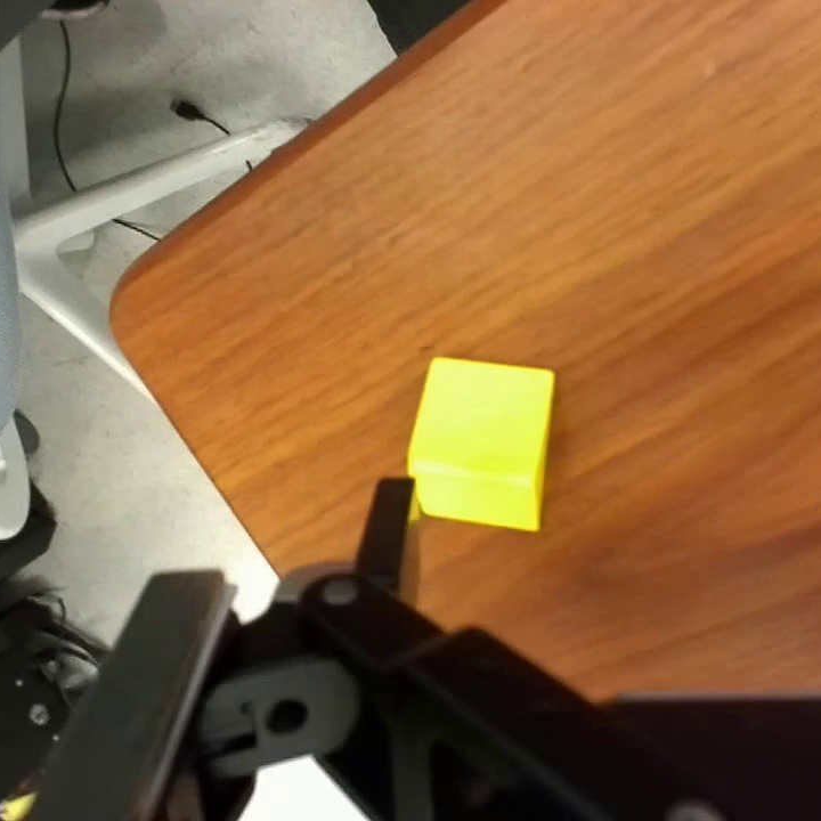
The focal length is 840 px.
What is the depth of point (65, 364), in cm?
107.6
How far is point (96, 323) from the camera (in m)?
0.890
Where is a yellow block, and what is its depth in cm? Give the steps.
Pixel: (484, 445)
Opposite edges: (469, 523), (488, 363)
Size in the image = √((488 - 469)² + (523 - 363)²) = 161 px
Real size ≈ 3.7 cm
Depth = focal length · real size / size in the image = 840 · 3.7 / 161 = 19.3 cm
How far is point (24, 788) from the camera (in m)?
1.067
